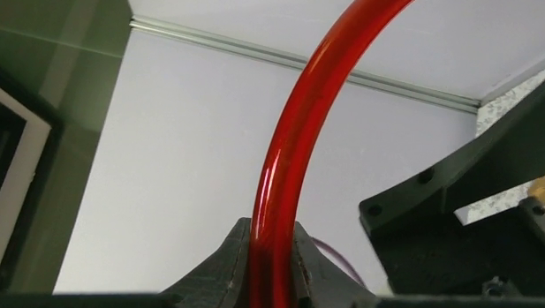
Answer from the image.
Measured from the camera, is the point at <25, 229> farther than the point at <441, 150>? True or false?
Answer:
true
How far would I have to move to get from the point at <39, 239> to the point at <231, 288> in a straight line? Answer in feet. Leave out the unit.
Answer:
8.4
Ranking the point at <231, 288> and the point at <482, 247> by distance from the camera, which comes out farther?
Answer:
point at <482, 247>
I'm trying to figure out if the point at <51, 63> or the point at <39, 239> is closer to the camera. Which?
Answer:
point at <51, 63>
